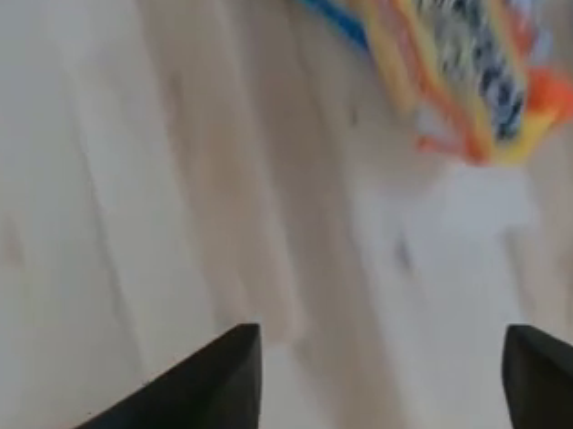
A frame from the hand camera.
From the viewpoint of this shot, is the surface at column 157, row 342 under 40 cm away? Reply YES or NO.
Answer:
YES
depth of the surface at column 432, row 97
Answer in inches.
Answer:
Maybe 8.4 in.
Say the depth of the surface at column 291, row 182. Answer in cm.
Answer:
About 30.7 cm.
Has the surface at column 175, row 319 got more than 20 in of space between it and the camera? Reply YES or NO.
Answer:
NO
